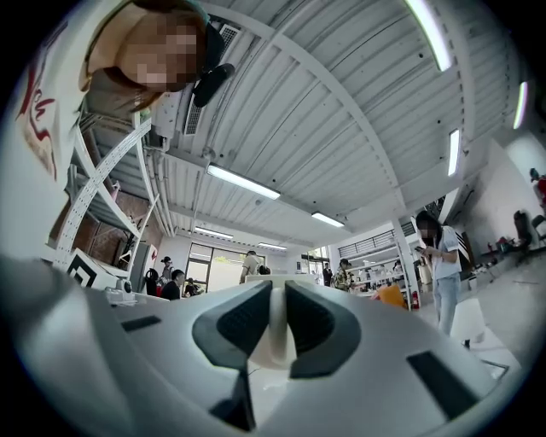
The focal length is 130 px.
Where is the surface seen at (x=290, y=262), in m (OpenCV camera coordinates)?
(0.775, 2.199, 6.232)

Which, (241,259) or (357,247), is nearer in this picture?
(241,259)

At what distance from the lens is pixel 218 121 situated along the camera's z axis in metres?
1.436

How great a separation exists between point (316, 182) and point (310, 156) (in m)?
0.631

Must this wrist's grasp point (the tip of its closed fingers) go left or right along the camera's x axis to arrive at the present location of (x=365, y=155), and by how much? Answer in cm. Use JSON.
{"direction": "right", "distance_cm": 155.7}

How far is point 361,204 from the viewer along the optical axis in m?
3.062

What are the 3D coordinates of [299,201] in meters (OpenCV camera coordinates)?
(0.586, -0.411, 2.989)

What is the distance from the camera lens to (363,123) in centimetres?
124.6

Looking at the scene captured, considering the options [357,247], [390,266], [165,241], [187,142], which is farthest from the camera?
[357,247]

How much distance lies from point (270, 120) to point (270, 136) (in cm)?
23.1

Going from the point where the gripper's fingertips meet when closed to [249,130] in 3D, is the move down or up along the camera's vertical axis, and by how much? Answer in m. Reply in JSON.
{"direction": "up", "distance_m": 1.278}

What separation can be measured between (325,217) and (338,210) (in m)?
0.743

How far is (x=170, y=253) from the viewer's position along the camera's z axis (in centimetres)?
415.9

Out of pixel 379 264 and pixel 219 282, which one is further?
pixel 219 282

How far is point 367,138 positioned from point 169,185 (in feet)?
13.129

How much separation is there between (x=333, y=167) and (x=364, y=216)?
98.06 inches

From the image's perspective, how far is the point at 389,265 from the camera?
118.34 inches

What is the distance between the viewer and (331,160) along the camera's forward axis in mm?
1990

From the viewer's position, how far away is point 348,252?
287.01 inches

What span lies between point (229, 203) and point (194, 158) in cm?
141.0

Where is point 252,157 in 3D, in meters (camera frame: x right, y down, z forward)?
(-0.373, -0.995, 1.975)

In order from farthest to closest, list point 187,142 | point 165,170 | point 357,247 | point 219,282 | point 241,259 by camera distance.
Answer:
point 357,247 > point 241,259 > point 219,282 > point 165,170 > point 187,142

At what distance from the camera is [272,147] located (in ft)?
5.950

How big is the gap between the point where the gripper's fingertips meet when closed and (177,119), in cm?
197.2

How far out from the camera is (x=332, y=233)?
4765 mm

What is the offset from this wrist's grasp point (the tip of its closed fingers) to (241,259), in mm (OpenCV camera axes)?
(-1606, 1879, 5774)

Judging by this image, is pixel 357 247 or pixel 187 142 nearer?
pixel 187 142
